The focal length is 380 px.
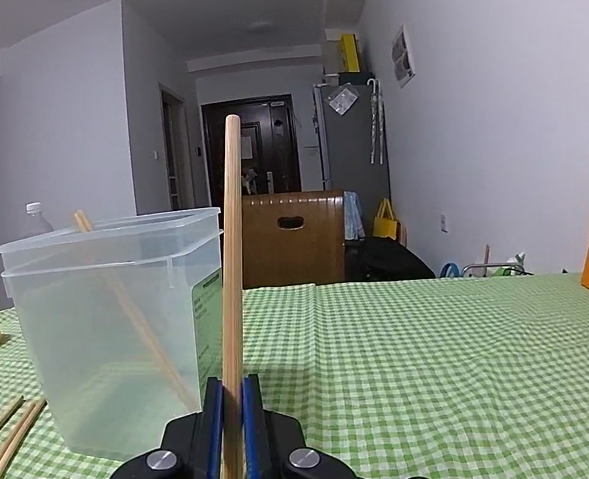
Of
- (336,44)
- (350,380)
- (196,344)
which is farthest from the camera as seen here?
(336,44)

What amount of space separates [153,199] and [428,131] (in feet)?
7.328

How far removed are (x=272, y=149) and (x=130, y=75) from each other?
92.67 inches

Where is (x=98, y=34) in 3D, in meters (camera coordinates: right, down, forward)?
(-1.496, -1.765, 2.453)

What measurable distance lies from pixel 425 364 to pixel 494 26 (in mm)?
1259

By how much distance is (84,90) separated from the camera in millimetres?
2518

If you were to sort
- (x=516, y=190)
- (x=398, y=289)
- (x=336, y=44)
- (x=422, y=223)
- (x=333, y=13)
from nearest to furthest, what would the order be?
(x=398, y=289) < (x=516, y=190) < (x=422, y=223) < (x=333, y=13) < (x=336, y=44)

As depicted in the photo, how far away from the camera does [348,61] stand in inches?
121.56

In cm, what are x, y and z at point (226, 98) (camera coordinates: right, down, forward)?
(-83.7, -187.3, 466.2)

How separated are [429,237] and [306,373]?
77.21 inches

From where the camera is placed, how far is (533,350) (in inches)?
14.51

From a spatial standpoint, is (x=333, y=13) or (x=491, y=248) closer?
(x=491, y=248)

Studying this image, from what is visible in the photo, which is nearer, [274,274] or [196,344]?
[196,344]

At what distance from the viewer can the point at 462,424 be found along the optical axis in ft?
0.845

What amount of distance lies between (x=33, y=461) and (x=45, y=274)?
166 millimetres

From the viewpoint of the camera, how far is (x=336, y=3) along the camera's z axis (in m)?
2.910

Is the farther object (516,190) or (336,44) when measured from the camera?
(336,44)

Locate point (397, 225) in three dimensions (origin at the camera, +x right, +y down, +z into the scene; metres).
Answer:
(0.789, -0.120, 2.800)

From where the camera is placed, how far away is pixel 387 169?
3068 mm

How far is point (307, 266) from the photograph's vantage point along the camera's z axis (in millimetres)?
1331

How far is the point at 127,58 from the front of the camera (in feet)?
8.483

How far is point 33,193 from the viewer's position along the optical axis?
2624 mm

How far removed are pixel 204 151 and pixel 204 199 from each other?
25.97 inches
